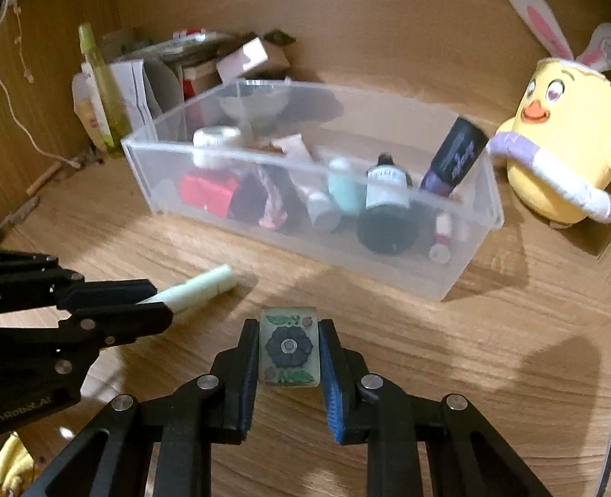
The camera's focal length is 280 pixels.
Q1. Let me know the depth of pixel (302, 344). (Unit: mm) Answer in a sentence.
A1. From the lens, pixel (302, 344) is about 113mm away.

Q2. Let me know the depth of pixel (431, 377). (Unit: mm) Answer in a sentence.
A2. From the lens, pixel (431, 377) is about 133mm away.

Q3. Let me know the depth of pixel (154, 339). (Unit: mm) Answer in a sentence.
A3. From the lens, pixel (154, 339) is about 150mm away.

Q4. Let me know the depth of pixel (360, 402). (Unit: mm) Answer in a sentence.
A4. From the lens, pixel (360, 402) is about 74mm away.

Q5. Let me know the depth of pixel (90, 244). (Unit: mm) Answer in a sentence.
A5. From the lens, pixel (90, 244) is about 210mm away.

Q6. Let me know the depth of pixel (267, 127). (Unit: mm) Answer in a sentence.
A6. From the lens, pixel (267, 127) is about 307mm away.

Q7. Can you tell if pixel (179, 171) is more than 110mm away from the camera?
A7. Yes.

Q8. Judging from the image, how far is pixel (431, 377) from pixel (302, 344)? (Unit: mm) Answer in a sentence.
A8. Measured in 3D, the distance from pixel (431, 377) to pixel (302, 344) is 80mm.

